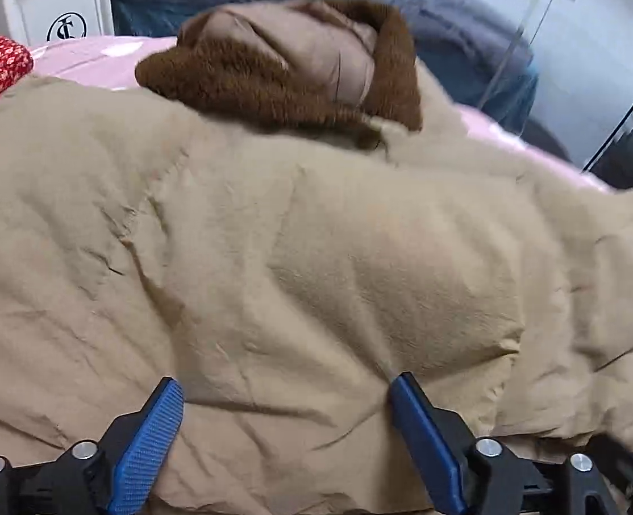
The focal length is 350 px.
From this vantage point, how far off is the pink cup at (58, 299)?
I don't see any pink cup in this image.
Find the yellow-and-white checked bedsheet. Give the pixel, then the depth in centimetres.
I don't see a yellow-and-white checked bedsheet.
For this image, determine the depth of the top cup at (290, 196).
I can't find the top cup in this picture.
Point to a tan coat.
(266, 269)
